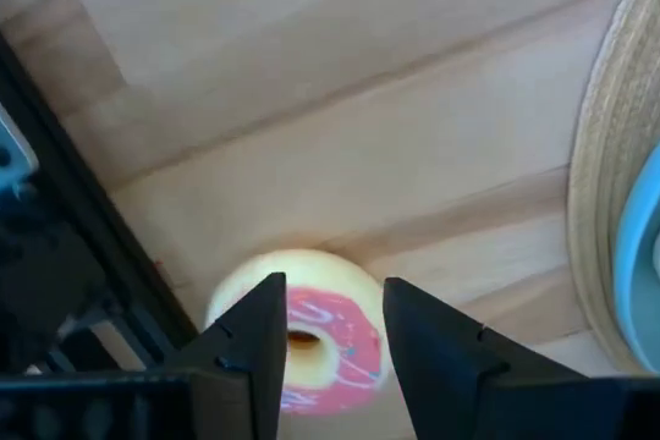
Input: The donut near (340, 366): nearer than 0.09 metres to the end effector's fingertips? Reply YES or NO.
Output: YES
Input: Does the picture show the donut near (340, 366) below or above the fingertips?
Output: below
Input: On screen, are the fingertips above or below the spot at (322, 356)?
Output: above
